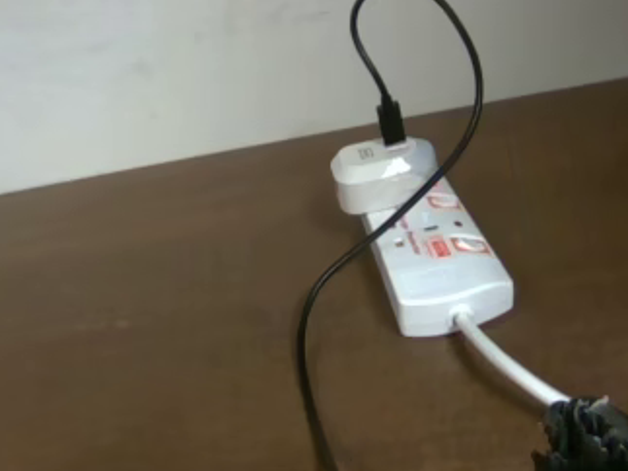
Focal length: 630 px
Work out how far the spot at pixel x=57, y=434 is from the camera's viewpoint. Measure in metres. ~0.327 m
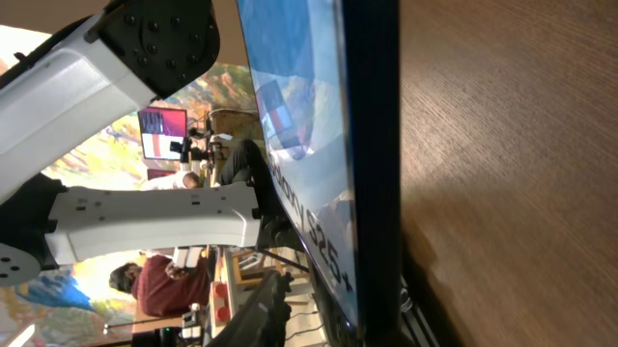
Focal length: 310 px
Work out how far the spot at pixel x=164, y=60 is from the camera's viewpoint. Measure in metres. ~0.208 m
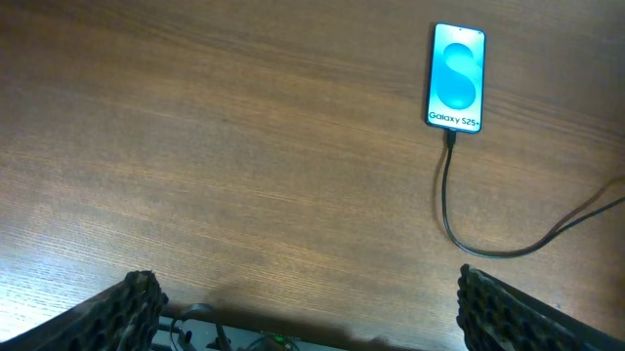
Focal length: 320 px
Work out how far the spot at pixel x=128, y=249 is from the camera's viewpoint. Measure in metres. ~0.354 m
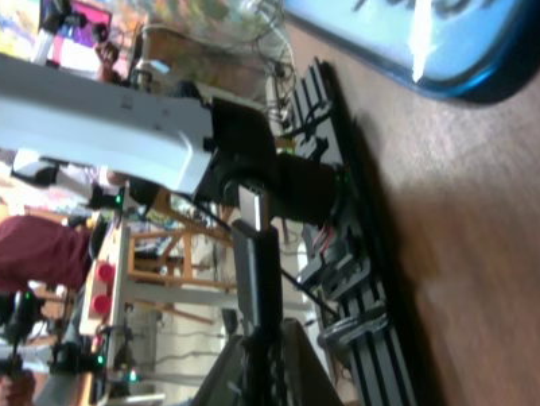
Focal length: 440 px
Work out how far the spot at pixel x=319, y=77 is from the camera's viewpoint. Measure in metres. ~0.505 m
